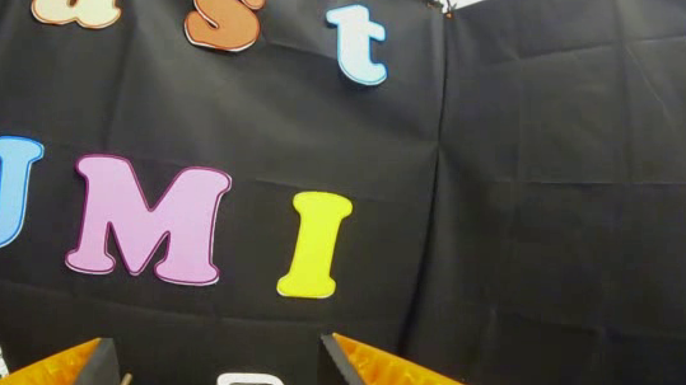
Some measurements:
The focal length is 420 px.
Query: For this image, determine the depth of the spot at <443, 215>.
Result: About 1256 millimeters.
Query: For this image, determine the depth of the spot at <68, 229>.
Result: About 794 millimeters.
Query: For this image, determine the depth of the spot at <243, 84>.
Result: About 1015 millimeters.
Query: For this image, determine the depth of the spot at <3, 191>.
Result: About 719 millimeters.
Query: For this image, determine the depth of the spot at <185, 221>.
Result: About 919 millimeters.
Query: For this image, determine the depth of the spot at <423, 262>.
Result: About 1244 millimeters.
